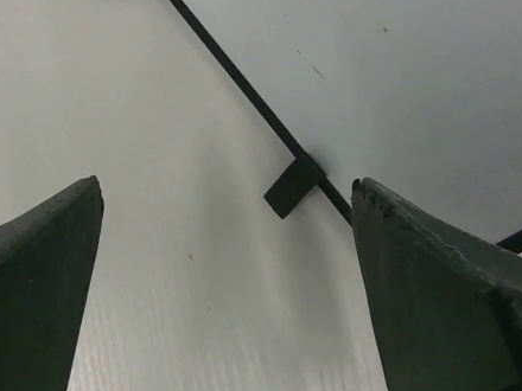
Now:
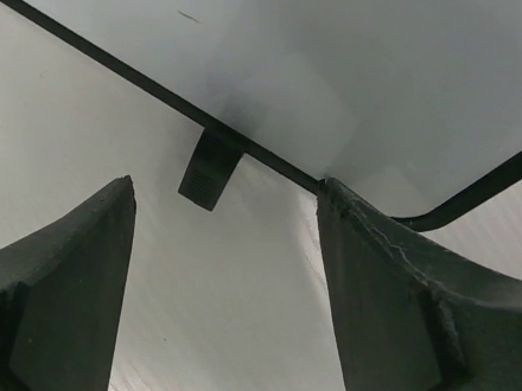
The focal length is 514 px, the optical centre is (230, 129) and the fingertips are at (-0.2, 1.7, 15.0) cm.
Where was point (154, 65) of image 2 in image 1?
[280, 99]
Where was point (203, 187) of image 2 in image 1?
[281, 200]
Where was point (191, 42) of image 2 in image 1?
[315, 91]
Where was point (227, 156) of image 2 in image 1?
[307, 179]
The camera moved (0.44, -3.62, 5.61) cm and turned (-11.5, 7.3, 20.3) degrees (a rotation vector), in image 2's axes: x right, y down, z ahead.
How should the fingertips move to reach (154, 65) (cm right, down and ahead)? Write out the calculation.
In image 1: (280, 99)
Lens distortion: small
Corrected for the turn = (280, 99) rotated by (11.5, -7.3, -20.3) degrees = (184, -9)
Shift in y = -9 - 65 = -74 px
Pixels from centre = -9 - 129 = -138 px
Depth = (focal length * move down - pixels from centre * move ahead) / shift = (514 * (-3.62) - (-138) * 5.61) / (-74) = (-1860.68 - (-774.18)) / (-74) = -1086.5 / (-74) = 14.7 cm
Right of the camera = (x - centre x) * depth / focal length = (154 - 230) * 14.7 / 514 = -2.2 cm
Down from the camera = (y - centre y) * depth / focal length = (65 - 129) * 14.7 / 514 = -1.8 cm
Offset = (right, down, depth) - fingertips = (-2.2, -1.8, 14.7) - (-0.2, 1.7, 15.0) = (-2.0, -3.5, -0.3) cm
If I closed now, would that point be between the fingertips? no
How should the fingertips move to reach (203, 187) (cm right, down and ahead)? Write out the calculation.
In image 1: (281, 200)
Lens distortion: small
Corrected for the turn = (281, 200) rotated by (11.5, -7.3, -20.3) degrees = (220, 88)
Shift in y = 88 - 187 = -99 px
Pixels from centre = 88 - 129 = -41 px
Depth = (focal length * move down - pixels from centre * move ahead) / shift = (514 * (-3.62) - (-41) * 5.61) / (-99) = (-1860.68 - (-230.01)) / (-99) = -1630.67 / (-99) = 16.5 cm
Right of the camera = (x - centre x) * depth / focal length = (203 - 230) * 16.5 / 514 = -0.9 cm
Down from the camera = (y - centre y) * depth / focal length = (187 - 129) * 16.5 / 514 = 1.9 cm
Offset = (right, down, depth) - fingertips = (-0.9, 1.9, 16.5) - (-0.2, 1.7, 15.0) = (-0.7, 0.2, 1.5) cm
If I closed now, would that point be between the fingertips? maybe
